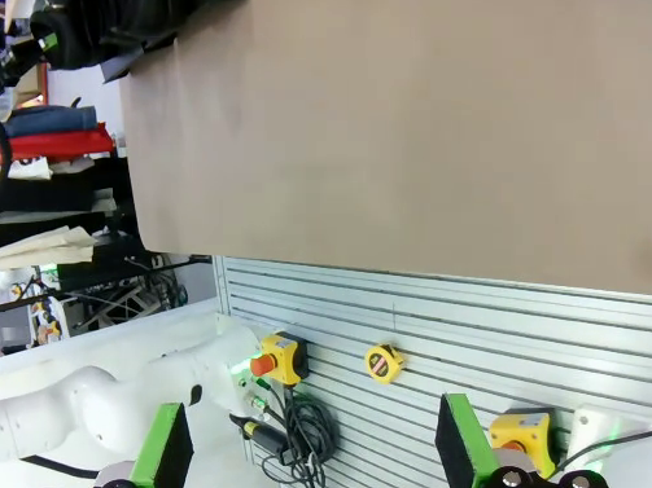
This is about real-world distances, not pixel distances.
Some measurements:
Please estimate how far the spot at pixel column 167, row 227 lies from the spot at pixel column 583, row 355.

76.0 cm

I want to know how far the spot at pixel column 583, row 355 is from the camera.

49.1 cm

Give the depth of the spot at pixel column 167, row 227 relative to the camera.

90.0 cm

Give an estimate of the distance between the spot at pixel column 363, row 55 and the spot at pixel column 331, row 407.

62.9 cm

